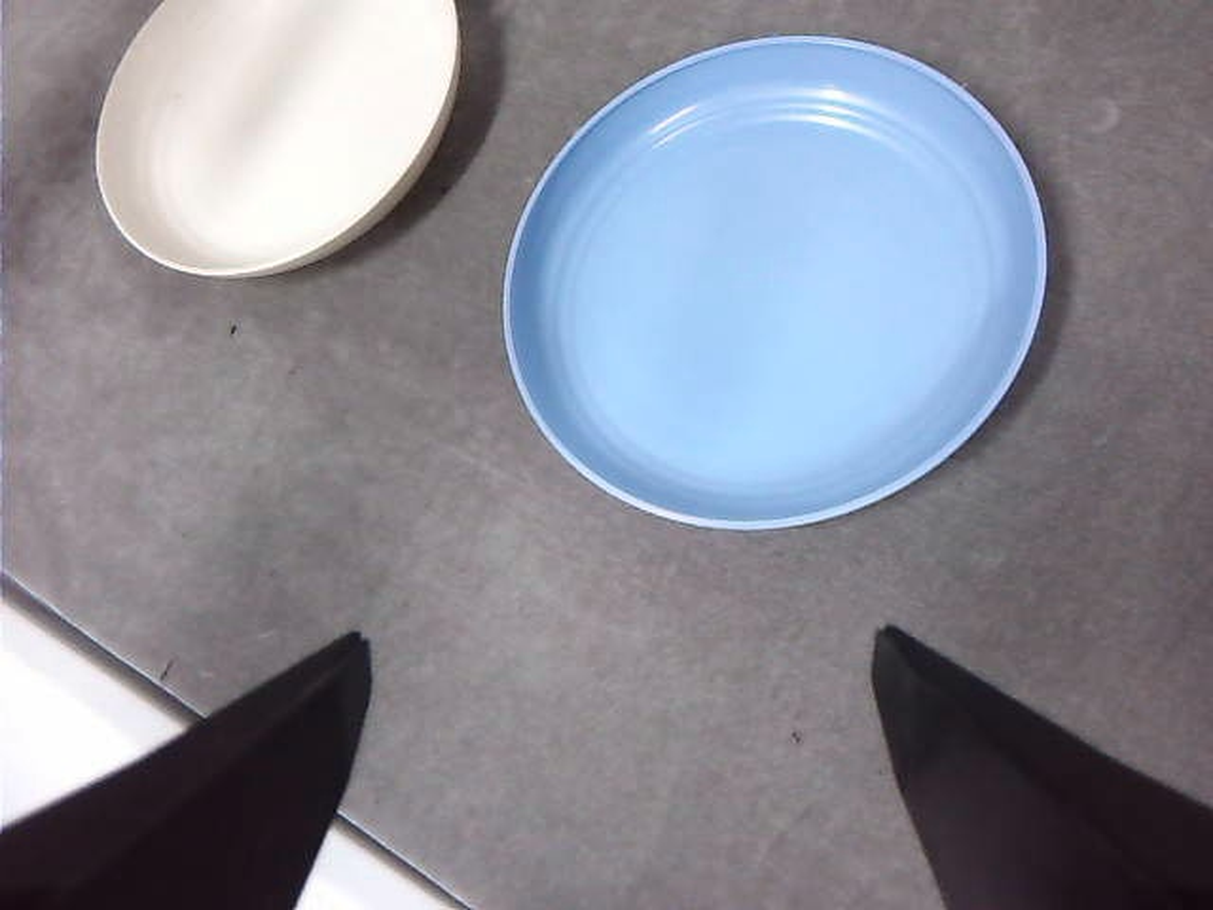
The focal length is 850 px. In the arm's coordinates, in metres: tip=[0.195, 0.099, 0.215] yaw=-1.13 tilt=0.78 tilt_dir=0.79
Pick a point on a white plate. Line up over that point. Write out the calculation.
White plate: at (281, 131)
Going straight down, the gripper lands at: (795, 723)
Error right in the picture ≈ -0.226 m
Error up in the picture ≈ 0.273 m
Picture right, in the arm's axes = (cos(yaw), sin(yaw)) = (cos(-1.13), sin(-1.13)) = (0.427, -0.904)
Picture up, in the arm's axes = (-sin(yaw), cos(yaw)) = (0.904, 0.427)
Move = error right · picture right + error up · picture up = -0.226 · (0.427, -0.904) + 0.273 · (0.904, 0.427) = (0.150, 0.321) m
Target = tip + move = (0.195, 0.099) + (0.150, 0.321) = (0.345, 0.420) m
Distance to move = √(0.150² + 0.321²) = 0.354 m
Already lined up (within 0.02 m)? 0.354 ≥ 0.02, so no
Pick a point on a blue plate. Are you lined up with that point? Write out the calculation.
Blue plate: at (779, 275)
Going straight down, the gripper lands at: (795, 723)
Error right in the picture ≈ 0.005 m
Error up in the picture ≈ 0.168 m
Picture right, in the arm's axes = (cos(yaw), sin(yaw)) = (cos(-1.13), sin(-1.13)) = (0.427, -0.904)
Picture up, in the arm's axes = (-sin(yaw), cos(yaw)) = (0.904, 0.427)
Move = error right · picture right + error up · picture up = 0.005 · (0.427, -0.904) + 0.168 · (0.904, 0.427) = (0.154, 0.067) m
Target = tip + move = (0.195, 0.099) + (0.154, 0.067) = (0.349, 0.166) m
Distance to move = √(0.154² + 0.067²) = 0.168 m
Lined up (within 0.02 m)? 0.168 ≥ 0.02, so no
